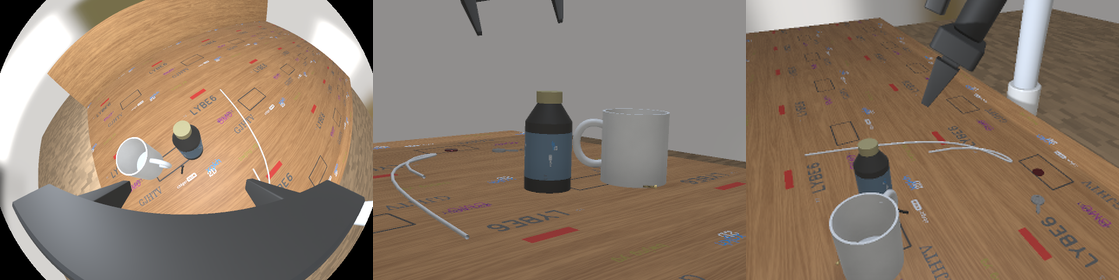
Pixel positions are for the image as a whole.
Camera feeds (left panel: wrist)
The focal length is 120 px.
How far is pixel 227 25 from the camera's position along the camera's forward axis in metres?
0.595

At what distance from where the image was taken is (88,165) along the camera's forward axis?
1.322m

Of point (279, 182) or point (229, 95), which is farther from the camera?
point (229, 95)

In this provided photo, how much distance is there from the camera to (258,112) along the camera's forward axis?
0.308 m

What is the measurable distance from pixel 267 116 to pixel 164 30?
646mm

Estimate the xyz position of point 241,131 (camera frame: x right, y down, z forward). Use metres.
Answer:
(0.143, -0.022, 0.298)

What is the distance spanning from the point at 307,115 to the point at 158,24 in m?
0.763

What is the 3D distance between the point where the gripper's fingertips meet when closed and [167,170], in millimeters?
215

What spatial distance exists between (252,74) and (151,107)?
1.280 feet

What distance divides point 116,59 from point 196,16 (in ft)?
1.706

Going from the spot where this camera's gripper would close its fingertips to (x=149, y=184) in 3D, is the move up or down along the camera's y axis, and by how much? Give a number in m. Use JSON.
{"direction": "down", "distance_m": 0.075}

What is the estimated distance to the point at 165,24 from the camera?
1.431 feet

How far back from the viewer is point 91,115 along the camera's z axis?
18.58 inches

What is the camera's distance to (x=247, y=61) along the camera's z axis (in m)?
0.400

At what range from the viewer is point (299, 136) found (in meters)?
0.252

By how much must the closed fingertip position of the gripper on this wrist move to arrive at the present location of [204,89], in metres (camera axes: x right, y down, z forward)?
(0.056, -0.203, 0.281)

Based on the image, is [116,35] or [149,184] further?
[116,35]

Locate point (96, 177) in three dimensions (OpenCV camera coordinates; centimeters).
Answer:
(-112.9, 47.5, 122.1)

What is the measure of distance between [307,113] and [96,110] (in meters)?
0.876

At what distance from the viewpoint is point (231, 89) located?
14.00 inches

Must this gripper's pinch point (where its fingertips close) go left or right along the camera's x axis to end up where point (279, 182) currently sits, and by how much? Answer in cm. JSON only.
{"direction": "right", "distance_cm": 22.3}

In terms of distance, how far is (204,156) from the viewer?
29.5cm

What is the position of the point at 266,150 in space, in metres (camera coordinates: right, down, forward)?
(0.202, 0.027, 0.265)

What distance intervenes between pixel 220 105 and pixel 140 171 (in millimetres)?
275
